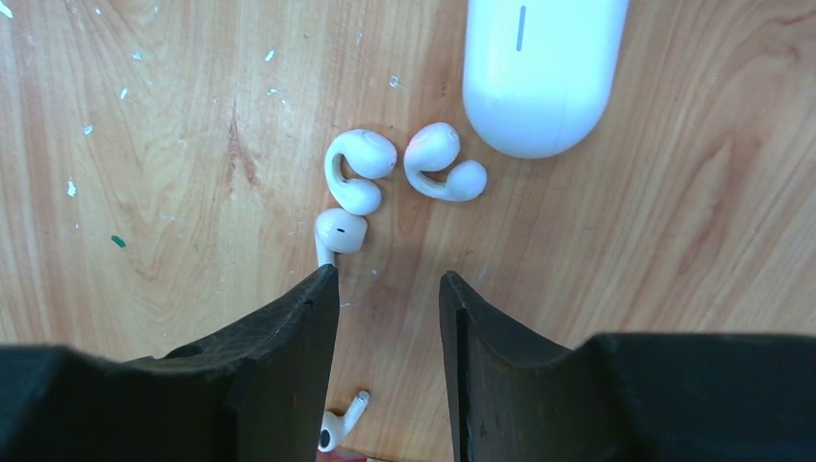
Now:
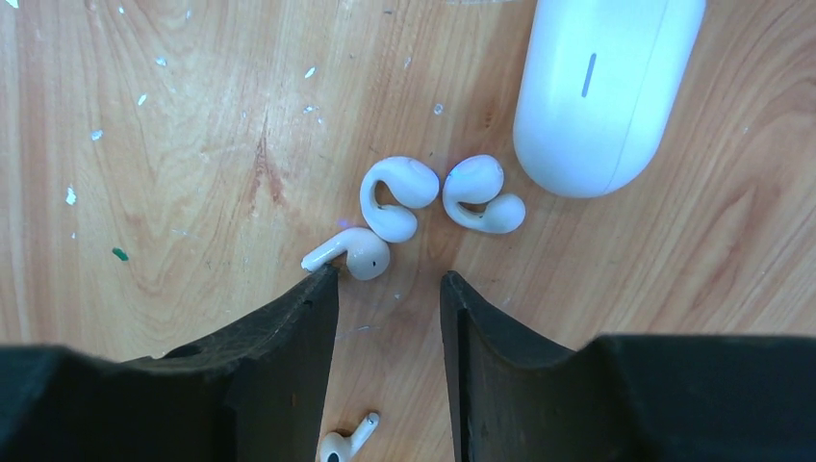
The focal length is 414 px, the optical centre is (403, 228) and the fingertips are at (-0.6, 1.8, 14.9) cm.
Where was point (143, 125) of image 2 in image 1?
[127, 117]
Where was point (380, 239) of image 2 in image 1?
[350, 214]
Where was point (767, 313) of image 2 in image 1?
[763, 276]
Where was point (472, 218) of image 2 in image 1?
[436, 188]
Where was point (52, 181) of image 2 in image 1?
[54, 175]
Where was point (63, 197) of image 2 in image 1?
[65, 190]
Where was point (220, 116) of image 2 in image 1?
[193, 104]
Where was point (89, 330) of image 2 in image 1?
[98, 314]
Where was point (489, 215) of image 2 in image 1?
[450, 183]
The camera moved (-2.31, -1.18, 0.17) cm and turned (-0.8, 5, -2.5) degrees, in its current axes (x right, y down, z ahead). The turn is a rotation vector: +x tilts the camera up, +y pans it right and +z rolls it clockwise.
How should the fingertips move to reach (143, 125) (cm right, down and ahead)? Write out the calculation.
Same point in image 1: (127, 117)
Lens distortion: small
Corrected for the turn = (127, 117) rotated by (0.8, -5, 2.5) degrees = (76, 90)
Disparity in x = 76 - 143 = -67 px
Pixels from centre = 76 - 403 = -327 px
Depth = (focal length × move right - pixels from centre × move ahead) / disparity = (414 × (-2.31) - (-327) × 0.17) / (-67) = (-956.34 - (-55.59)) / (-67) = -900.75 / (-67) = 13.4 cm
Right of the camera = (x - centre x) × depth / focal length = (143 - 403) × 13.4 / 414 = -8.4 cm
Down from the camera = (y - centre y) × depth / focal length = (125 - 228) × 13.4 / 414 = -3.3 cm
Offset = (right, down, depth) - fingertips = (-8.4, -3.3, 13.4) - (-0.6, 1.8, 14.9) = (-7.8, -5.1, -1.5) cm
Between the fingers? no
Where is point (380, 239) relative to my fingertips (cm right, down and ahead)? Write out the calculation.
Same point in image 1: (350, 214)
Lens distortion: small
Corrected for the turn = (350, 214) rotated by (0.8, -5, 2.5) degrees = (314, 205)
Disparity in x = 314 - 380 = -66 px
Pixels from centre = 314 - 403 = -89 px
Depth = (focal length × move right - pixels from centre × move ahead) / disparity = (414 × (-2.31) - (-89) × 0.17) / (-66) = (-956.34 - (-15.13)) / (-66) = -941.21 / (-66) = 14.3 cm
Right of the camera = (x - centre x) × depth / focal length = (380 - 403) × 14.3 / 414 = -0.8 cm
Down from the camera = (y - centre y) × depth / focal length = (239 - 228) × 14.3 / 414 = 0.4 cm
Offset = (right, down, depth) - fingertips = (-0.8, 0.4, 14.3) - (-0.6, 1.8, 14.9) = (-0.2, -1.4, -0.6) cm
Between the fingers? maybe
